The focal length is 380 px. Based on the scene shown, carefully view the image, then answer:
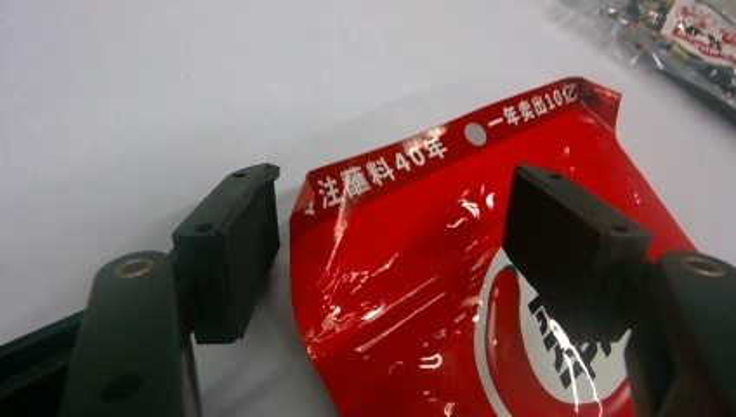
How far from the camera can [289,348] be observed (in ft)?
0.309

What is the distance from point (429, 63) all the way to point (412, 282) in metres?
0.112

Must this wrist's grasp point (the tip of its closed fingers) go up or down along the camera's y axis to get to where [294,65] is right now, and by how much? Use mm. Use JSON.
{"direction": "up", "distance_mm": 50}

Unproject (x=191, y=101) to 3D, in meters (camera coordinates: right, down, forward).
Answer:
(-0.057, -0.034, 0.121)

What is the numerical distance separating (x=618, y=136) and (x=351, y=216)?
0.165 meters

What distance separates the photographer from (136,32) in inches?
5.03

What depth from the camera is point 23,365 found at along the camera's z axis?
0.190ft

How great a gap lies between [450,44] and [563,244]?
0.135 metres

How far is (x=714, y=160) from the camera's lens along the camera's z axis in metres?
0.207

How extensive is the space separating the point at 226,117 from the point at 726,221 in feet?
0.756

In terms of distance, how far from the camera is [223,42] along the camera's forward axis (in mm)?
138

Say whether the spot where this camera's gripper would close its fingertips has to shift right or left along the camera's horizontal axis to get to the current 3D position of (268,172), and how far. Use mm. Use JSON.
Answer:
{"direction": "left", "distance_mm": 30}

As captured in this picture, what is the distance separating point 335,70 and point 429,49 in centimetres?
5.3

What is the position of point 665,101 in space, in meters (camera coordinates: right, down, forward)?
(0.178, -0.064, 0.224)

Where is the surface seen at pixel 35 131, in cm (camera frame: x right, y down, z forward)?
(-8.9, -2.1, 10.0)

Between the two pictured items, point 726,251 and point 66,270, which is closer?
point 66,270

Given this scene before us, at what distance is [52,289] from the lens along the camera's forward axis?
3.31 inches

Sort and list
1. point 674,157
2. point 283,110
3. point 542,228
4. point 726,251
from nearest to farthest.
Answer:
point 542,228 < point 283,110 < point 726,251 < point 674,157

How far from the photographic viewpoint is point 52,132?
10.2 centimetres

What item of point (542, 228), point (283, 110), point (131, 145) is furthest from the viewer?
point (283, 110)

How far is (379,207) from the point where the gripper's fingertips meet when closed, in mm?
8

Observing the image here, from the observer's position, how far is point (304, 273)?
8.6 cm

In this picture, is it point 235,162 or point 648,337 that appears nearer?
point 648,337

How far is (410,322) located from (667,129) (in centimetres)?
20.6

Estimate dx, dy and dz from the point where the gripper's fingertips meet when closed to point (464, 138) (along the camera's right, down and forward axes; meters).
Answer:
(0.026, -0.018, 0.012)

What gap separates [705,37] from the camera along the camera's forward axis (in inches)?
9.84

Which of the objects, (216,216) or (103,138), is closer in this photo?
(216,216)
